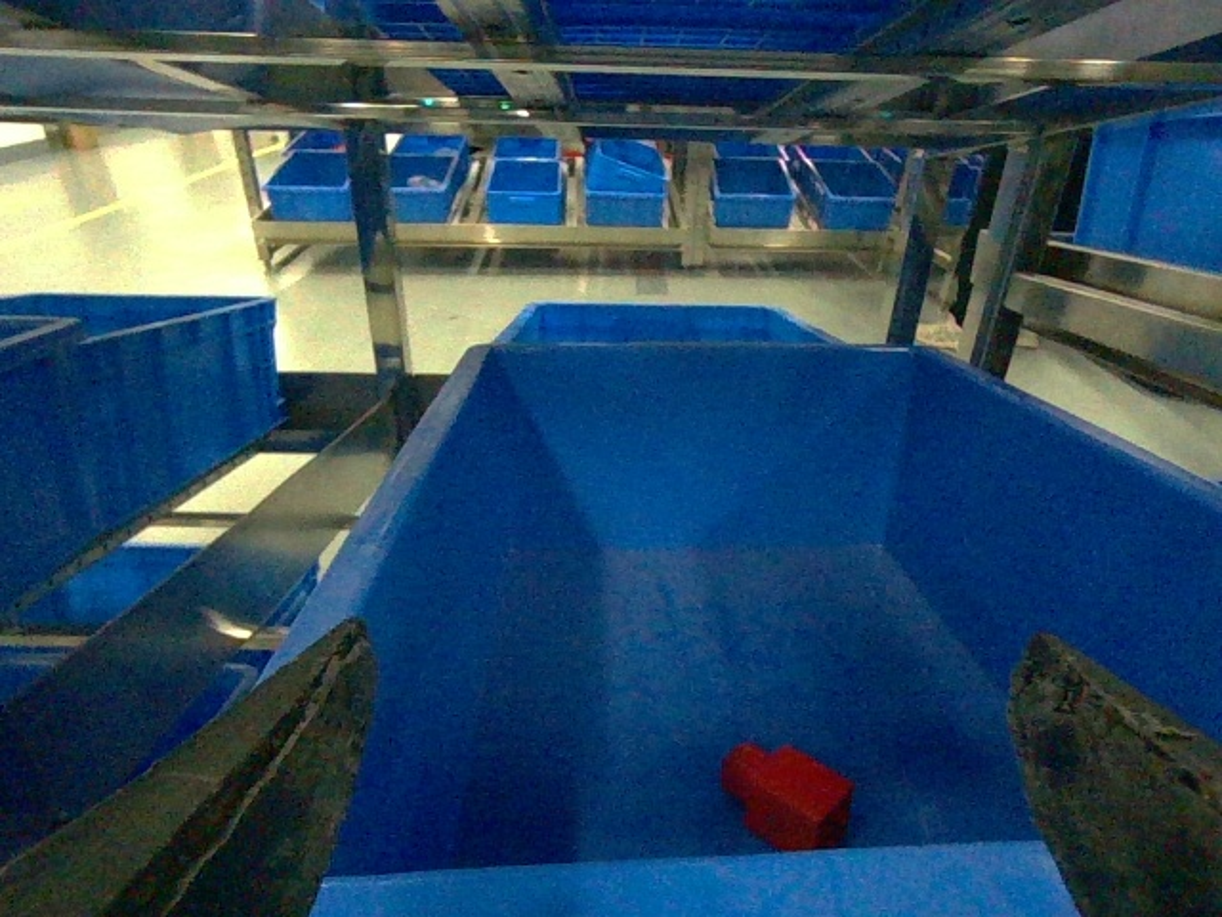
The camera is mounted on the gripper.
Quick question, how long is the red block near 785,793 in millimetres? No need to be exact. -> It measures roughly 63 mm.
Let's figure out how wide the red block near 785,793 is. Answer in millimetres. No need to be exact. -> Something like 44 mm.
